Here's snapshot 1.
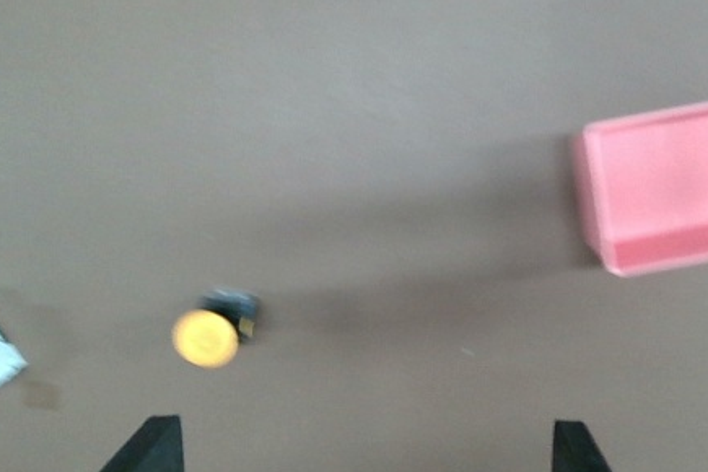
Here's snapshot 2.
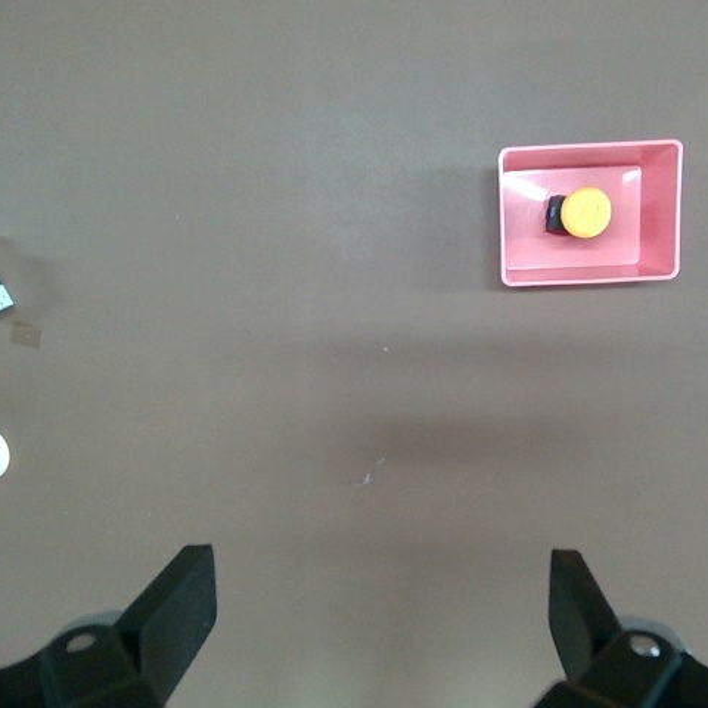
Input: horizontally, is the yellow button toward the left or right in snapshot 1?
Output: left
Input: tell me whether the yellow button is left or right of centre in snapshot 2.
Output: right
